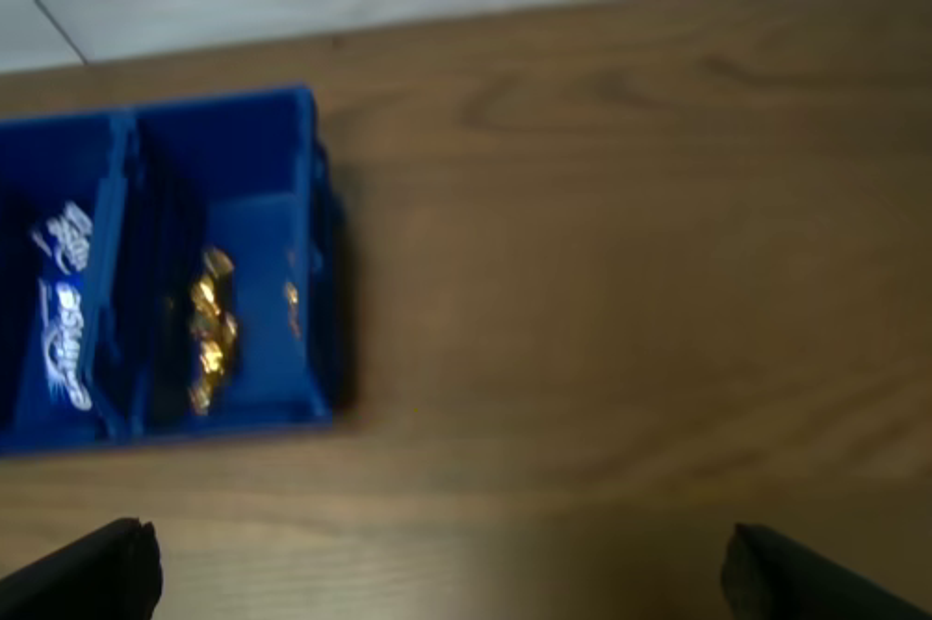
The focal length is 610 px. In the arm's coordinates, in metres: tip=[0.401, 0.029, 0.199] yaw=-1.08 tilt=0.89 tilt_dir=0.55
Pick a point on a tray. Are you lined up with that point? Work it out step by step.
Tray: pixel (323, 279)
Spot straight below the gripper: (479, 570)
Gap right in the image ≈ -0.075 m
Gap up in the image ≈ 0.129 m
Image right, in the arm's axes = (cos(yaw), sin(yaw)) = (cos(-1.08), sin(-1.08)) = (0.471, -0.882)
Image up, in the arm's axes = (-sin(yaw), cos(yaw)) = (0.882, 0.471)
Move = gap right · image right + gap up · image up = -0.075 · (0.471, -0.882) + 0.129 · (0.882, 0.471) = (0.078, 0.127) m
Goal = tip + move = (0.401, 0.029) + (0.078, 0.127) = (0.479, 0.156) m
Length of the move = √(0.078² + 0.127²) = 0.149 m
Lined up (within 0.02 m)? 0.149 ≥ 0.02, so no
